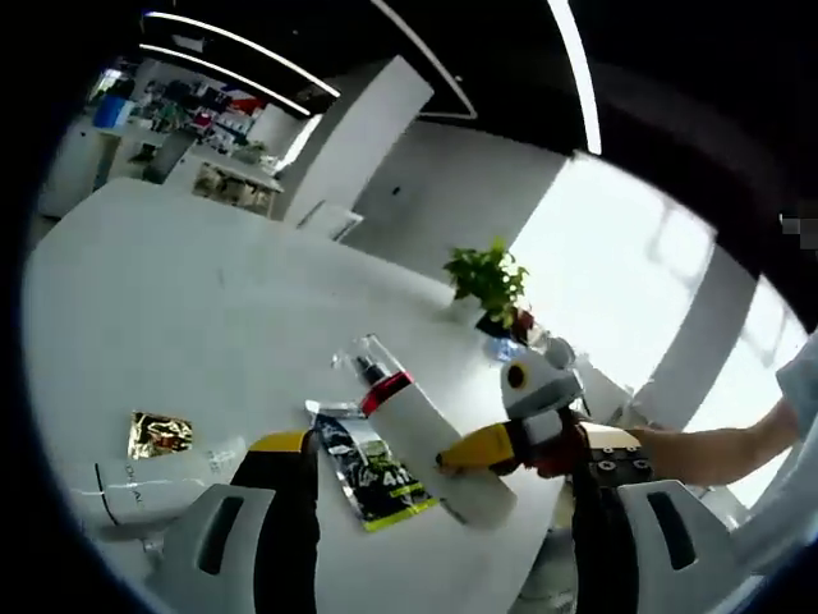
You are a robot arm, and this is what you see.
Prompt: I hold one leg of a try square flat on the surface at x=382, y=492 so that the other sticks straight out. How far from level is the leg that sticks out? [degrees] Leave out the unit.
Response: 87

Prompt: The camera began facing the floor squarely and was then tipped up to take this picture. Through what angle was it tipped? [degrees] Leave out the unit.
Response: 75

